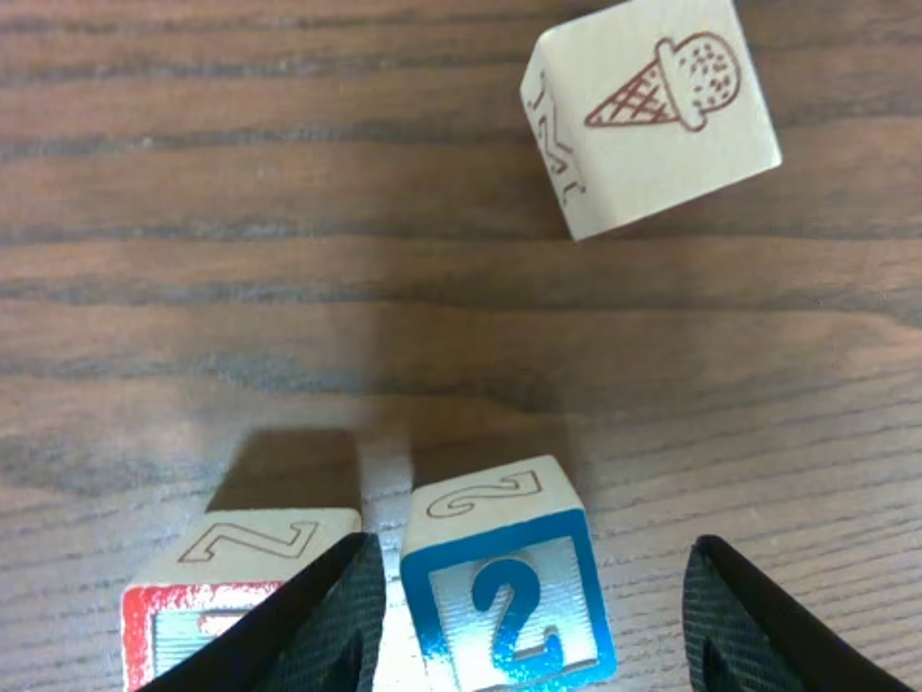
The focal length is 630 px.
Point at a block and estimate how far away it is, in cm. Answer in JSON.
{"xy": [500, 583], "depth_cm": 9.3}
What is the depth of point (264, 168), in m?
0.11
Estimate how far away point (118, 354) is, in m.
0.11
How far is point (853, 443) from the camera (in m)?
0.13
